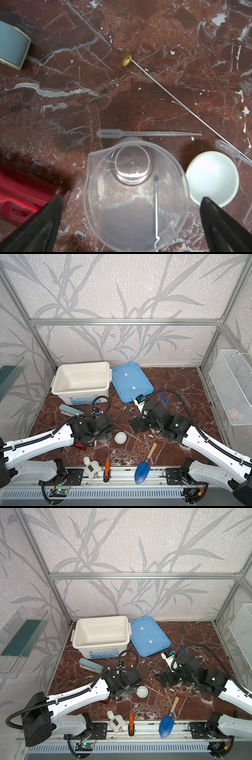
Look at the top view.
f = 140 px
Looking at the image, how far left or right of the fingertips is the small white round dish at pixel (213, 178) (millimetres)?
About 109 millimetres right, I think.
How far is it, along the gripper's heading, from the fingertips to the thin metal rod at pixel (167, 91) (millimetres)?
128 millimetres or so.
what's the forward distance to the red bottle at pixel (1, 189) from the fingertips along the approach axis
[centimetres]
The red bottle at pixel (1, 189) is 4.8 centimetres ahead.
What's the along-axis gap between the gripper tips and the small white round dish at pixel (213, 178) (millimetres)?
Around 72 millimetres forward.
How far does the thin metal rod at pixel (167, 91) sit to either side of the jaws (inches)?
Probably 2.1 inches right.
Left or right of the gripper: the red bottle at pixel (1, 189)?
Confirmed: left.
